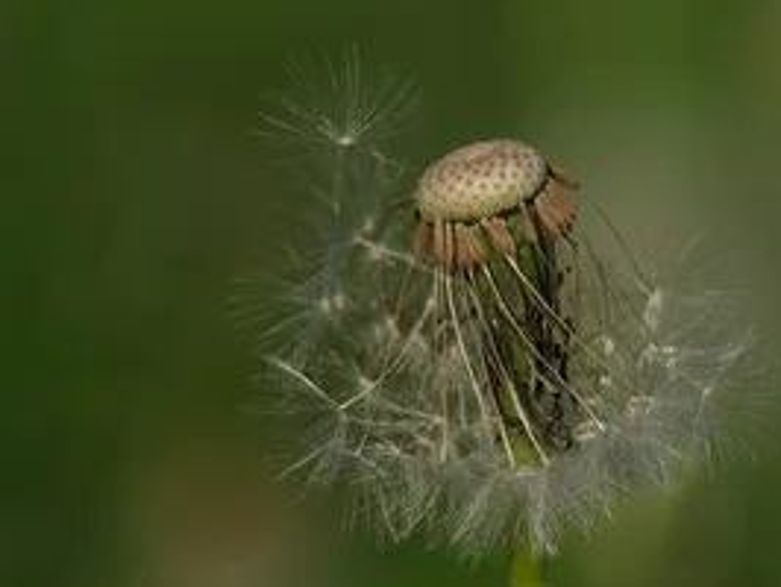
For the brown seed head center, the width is 1.2 centimeters.
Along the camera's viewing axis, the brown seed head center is 28.2 centimeters out.
